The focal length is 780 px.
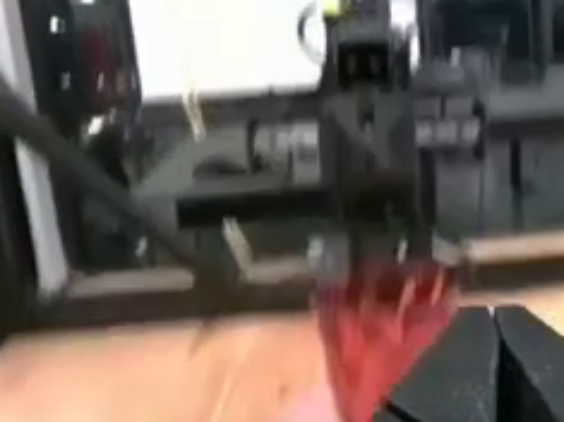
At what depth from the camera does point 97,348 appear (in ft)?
2.349

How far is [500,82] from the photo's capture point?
1297 millimetres

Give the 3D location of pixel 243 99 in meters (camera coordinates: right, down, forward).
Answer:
(-0.122, -0.399, 2.860)

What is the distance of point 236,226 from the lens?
1.051 meters

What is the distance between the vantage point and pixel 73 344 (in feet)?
2.414

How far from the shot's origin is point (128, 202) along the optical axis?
74.9 cm

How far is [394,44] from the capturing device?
0.592 metres

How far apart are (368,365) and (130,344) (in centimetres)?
33.5

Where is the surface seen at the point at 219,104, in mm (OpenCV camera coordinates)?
(-206, -382, 2869)

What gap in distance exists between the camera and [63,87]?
3.304 meters

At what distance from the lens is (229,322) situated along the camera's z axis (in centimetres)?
74.6

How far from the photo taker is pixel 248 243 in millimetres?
1054

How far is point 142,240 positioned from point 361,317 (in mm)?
344

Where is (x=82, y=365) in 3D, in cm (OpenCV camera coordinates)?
(-16.0, 12.8, 68.4)
